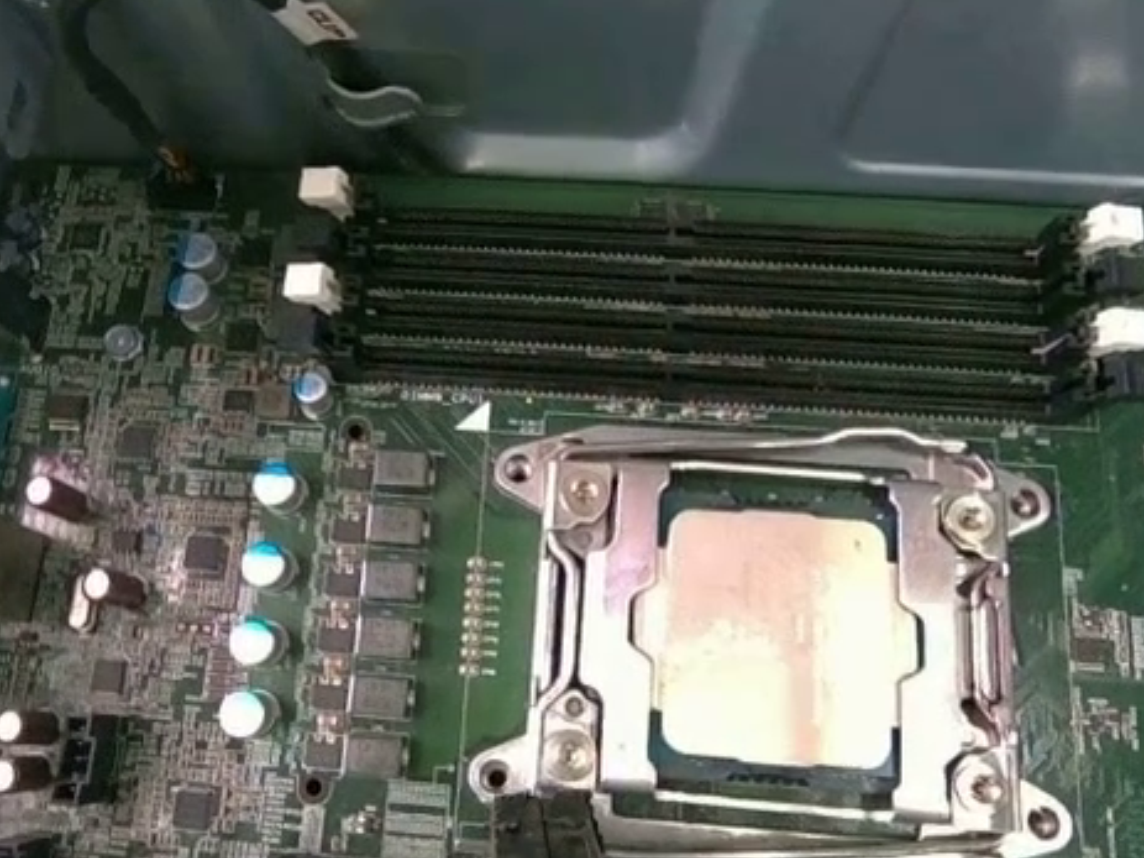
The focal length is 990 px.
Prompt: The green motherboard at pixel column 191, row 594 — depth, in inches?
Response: 7.2 inches

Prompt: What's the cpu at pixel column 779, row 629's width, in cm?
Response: 4.7 centimeters

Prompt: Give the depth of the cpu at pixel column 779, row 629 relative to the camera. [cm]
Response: 16.9 centimeters

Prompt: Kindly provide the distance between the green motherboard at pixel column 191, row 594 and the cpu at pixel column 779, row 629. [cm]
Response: 10.7 centimeters

